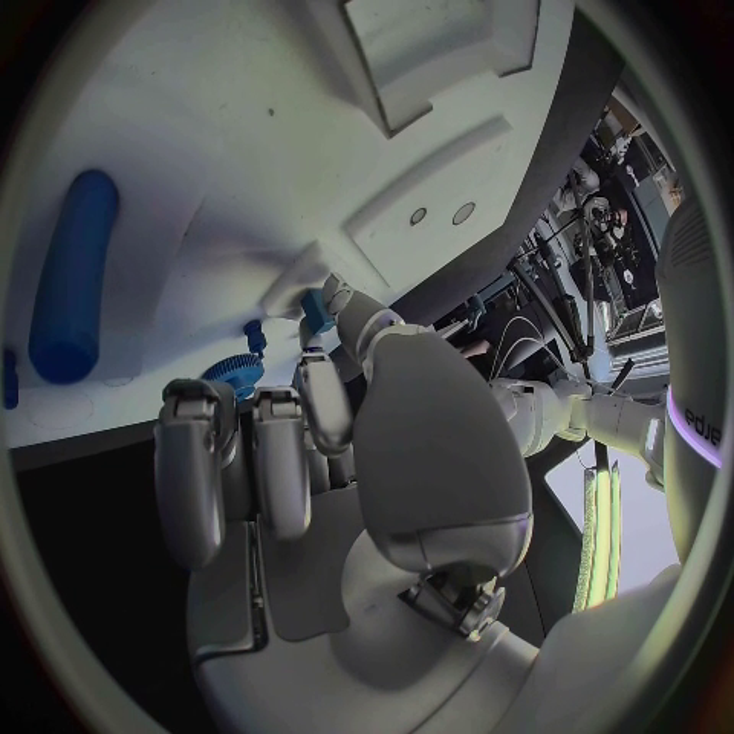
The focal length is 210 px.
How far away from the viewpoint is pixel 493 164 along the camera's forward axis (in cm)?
9.4

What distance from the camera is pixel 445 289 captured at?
35.4 centimetres

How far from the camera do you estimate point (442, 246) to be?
0.566 ft

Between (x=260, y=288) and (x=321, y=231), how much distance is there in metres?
0.046

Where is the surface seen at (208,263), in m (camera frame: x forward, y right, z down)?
(0.075, -0.071, -0.038)

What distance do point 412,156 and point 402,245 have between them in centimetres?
5.7

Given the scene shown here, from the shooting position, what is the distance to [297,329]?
18.4 cm

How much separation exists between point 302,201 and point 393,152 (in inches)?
1.87

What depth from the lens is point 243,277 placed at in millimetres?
96

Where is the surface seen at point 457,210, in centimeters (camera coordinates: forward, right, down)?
(12.6, 7.1, -9.2)

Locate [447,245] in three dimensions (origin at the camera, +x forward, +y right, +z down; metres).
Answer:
(0.175, 0.082, -0.093)

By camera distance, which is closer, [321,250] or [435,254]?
[321,250]

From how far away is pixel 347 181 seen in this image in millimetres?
82

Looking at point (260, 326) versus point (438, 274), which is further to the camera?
point (438, 274)

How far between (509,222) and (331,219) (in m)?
0.268

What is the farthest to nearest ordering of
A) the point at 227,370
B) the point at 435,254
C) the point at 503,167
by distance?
the point at 435,254 > the point at 227,370 > the point at 503,167

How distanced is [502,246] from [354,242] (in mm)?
326

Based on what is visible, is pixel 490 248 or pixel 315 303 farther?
pixel 490 248

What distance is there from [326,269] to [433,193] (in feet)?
0.248

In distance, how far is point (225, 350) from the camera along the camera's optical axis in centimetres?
14.1

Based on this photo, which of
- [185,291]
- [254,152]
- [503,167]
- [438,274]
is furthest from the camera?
[438,274]

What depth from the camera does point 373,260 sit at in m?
0.137

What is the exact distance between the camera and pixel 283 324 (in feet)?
0.533
